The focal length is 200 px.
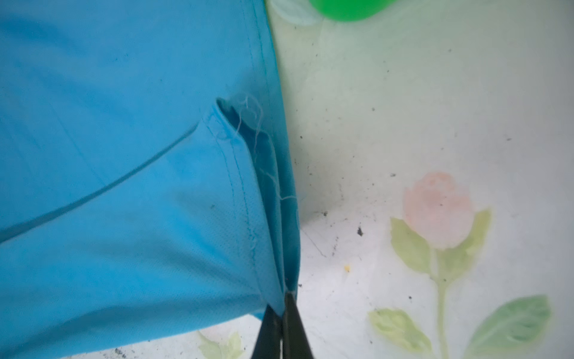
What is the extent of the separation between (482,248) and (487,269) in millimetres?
13

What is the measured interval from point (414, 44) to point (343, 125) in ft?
0.206

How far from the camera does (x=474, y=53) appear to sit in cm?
12.2

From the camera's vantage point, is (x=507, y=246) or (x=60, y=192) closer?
(x=507, y=246)

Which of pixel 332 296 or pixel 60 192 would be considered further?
pixel 60 192

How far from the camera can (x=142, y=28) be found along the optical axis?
15.4cm

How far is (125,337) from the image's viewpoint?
157 mm

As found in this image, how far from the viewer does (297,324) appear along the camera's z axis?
72 millimetres

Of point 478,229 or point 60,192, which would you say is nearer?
point 478,229

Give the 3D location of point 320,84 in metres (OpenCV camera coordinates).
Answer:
(0.027, -0.068, 0.140)

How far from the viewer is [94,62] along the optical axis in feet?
0.531

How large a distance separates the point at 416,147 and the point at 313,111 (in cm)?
7.2

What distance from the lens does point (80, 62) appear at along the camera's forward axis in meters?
0.164

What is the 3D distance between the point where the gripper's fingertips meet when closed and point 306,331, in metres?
0.078

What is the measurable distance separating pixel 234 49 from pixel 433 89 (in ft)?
0.449

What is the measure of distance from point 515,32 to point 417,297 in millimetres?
162

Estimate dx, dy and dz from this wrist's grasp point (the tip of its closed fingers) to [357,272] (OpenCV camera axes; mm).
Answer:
(55, 5, 48)

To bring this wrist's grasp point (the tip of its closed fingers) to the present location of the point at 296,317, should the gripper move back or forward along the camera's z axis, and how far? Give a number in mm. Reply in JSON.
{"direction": "back", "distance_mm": 19}

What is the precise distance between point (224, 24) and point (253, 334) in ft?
0.726

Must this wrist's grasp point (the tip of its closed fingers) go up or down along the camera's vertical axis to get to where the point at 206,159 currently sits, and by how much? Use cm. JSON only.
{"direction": "up", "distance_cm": 7.0}

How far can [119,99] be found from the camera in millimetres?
160

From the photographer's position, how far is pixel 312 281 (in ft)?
0.487

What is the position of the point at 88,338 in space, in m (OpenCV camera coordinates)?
(-0.158, 0.113, 0.163)

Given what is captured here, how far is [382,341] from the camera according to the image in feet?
0.463

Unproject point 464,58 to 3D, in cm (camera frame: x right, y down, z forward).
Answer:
(11.3, -7.5, 12.3)
